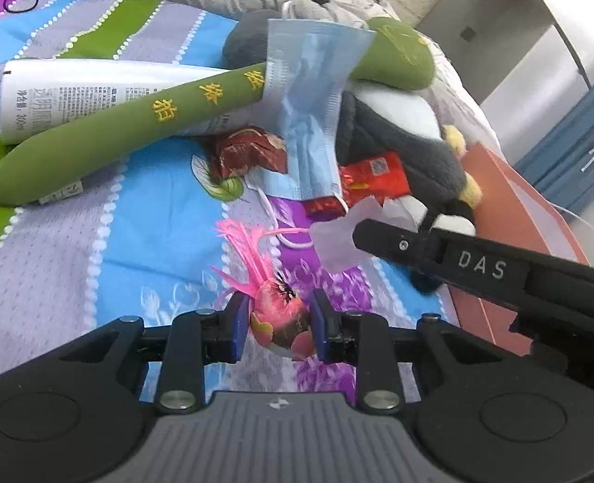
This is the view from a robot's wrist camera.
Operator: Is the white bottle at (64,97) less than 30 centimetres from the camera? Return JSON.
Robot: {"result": true}
